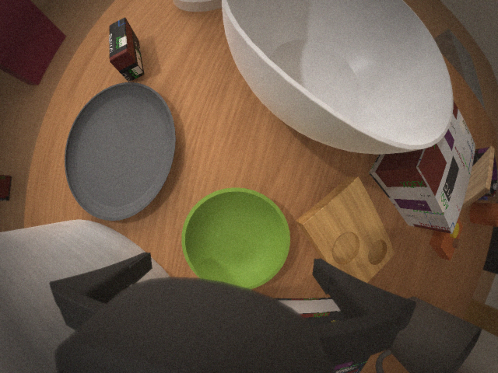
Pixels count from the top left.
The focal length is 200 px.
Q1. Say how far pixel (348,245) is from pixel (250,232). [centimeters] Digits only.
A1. 9.7

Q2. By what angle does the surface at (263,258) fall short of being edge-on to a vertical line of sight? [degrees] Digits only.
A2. 50

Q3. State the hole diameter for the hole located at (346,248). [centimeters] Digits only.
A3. 3.2

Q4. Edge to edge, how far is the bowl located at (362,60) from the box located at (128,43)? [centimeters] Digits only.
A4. 9.2

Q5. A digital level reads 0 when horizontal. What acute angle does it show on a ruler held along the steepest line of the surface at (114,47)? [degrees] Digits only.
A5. 0

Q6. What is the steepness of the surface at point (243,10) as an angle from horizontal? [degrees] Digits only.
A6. 72

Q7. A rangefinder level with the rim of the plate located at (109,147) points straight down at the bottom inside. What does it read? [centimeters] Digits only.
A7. 0.9

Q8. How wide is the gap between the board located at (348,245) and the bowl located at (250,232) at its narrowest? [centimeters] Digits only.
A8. 1.3

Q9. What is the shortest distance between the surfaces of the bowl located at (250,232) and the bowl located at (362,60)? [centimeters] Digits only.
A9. 5.5

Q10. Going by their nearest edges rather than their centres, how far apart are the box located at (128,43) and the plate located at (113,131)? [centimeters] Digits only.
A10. 0.7

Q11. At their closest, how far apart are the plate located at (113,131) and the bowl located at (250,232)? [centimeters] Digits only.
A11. 3.4

